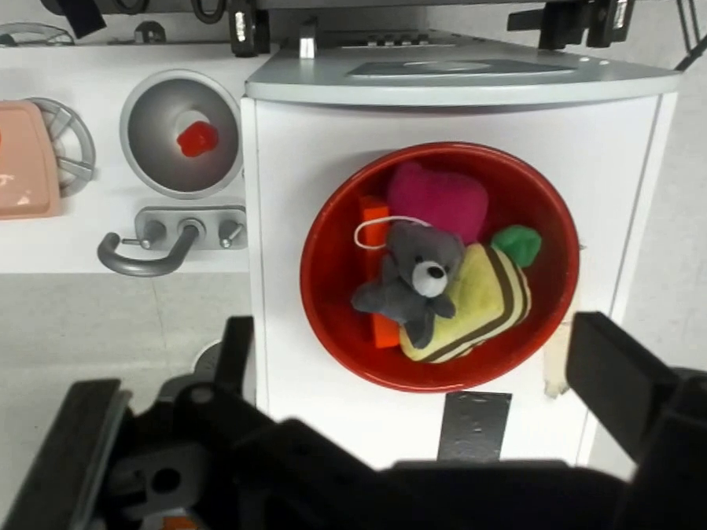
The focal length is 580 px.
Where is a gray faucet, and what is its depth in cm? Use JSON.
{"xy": [145, 265], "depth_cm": 63.7}
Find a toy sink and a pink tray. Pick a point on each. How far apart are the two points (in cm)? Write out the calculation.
Toy sink: pixel (149, 134), depth ≈ 74.7 cm
Pink tray: pixel (29, 181), depth ≈ 73.3 cm
Offset in the image plane ≈ 16.2 cm
Depth offset = 74.7 - 73.3 = 1.4 cm
Straight-line distance = √(offset in the image plane² + depth offset²) = √(16.2² + 1.4²) = 16.3 cm
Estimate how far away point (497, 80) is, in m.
0.307
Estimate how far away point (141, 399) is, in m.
1.443
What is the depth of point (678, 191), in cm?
119.1
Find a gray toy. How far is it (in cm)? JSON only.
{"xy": [410, 279], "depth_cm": 31.0}
